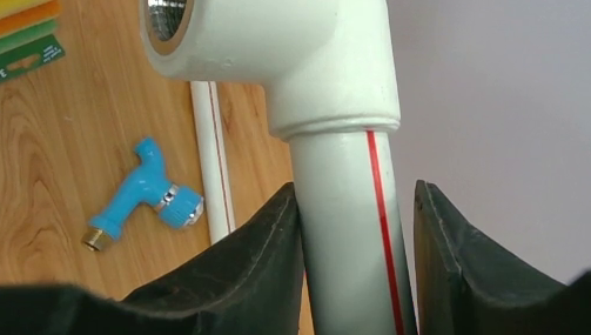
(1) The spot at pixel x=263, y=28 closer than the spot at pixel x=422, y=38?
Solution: Yep
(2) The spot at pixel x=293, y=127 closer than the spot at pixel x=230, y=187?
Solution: Yep
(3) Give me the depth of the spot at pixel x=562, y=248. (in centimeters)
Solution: ~49.2 centimeters
